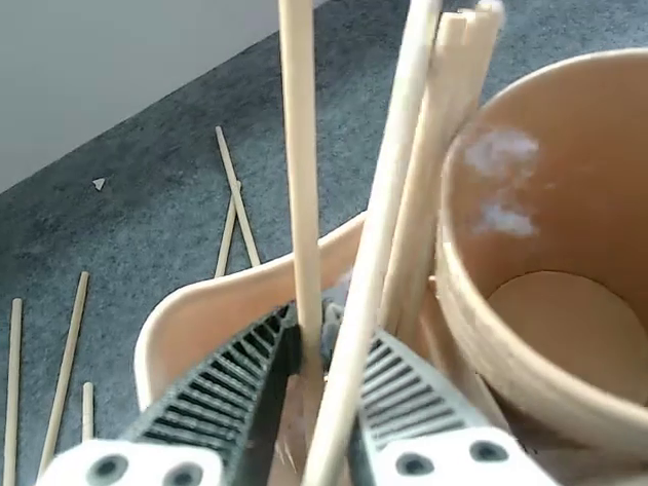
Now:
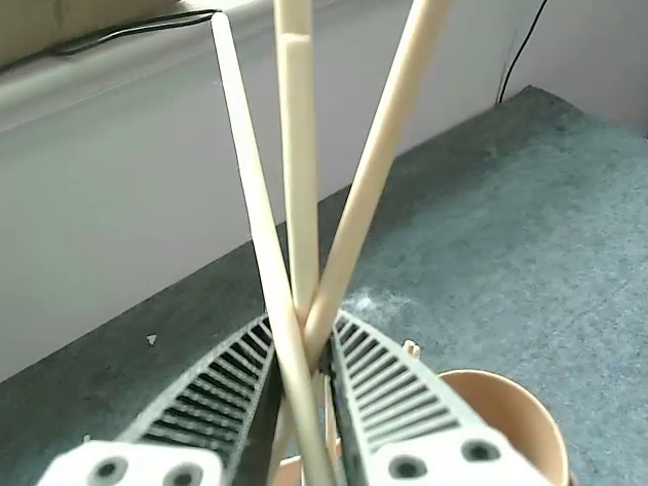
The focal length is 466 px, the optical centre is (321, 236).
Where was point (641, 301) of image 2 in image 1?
out of view
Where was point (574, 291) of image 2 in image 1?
out of view
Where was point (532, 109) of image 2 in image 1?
out of view
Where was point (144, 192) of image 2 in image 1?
out of view
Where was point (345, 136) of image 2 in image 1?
out of view
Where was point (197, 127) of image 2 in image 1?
out of view
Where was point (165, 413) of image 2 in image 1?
on the gripper
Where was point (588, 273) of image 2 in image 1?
out of view
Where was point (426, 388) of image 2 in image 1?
on the gripper
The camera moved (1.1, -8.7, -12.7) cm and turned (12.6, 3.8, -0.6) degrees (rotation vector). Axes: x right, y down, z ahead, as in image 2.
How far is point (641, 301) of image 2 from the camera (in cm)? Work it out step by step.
In image 1: out of view, so can't triangulate
Depth by eye ≈ 51.3 cm
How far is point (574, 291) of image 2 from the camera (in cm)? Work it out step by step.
In image 1: out of view, so can't triangulate
Depth by eye ≈ 52.6 cm
